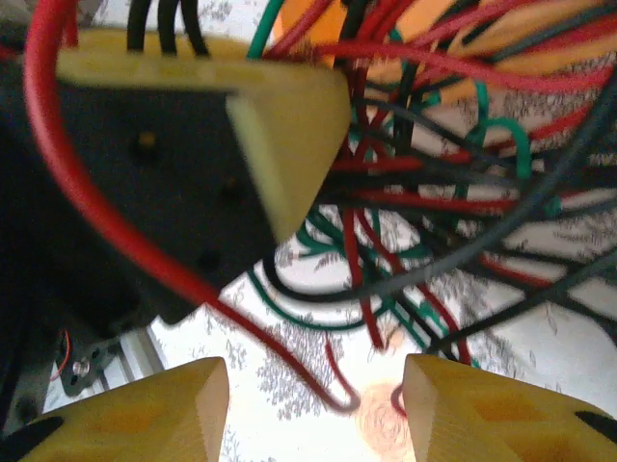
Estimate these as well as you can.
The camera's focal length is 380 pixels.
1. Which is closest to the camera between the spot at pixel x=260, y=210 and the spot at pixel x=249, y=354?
spot at pixel x=260, y=210
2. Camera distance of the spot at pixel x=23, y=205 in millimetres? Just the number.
66
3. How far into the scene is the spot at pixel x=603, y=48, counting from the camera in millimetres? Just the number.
162
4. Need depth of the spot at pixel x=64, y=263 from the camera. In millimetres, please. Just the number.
76
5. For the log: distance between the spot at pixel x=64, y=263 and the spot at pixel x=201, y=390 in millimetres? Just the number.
38
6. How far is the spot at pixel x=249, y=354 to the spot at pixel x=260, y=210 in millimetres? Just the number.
184
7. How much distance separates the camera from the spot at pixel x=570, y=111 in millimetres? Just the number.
170
